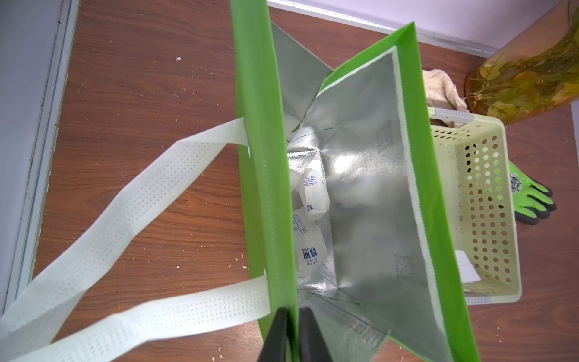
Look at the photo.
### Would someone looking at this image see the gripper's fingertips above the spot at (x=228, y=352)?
yes

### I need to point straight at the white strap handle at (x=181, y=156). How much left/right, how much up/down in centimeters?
left: 5.9 centimeters, up: 5.6 centimeters

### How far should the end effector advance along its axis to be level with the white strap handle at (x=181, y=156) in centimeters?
4.5 centimeters

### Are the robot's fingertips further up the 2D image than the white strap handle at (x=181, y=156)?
no

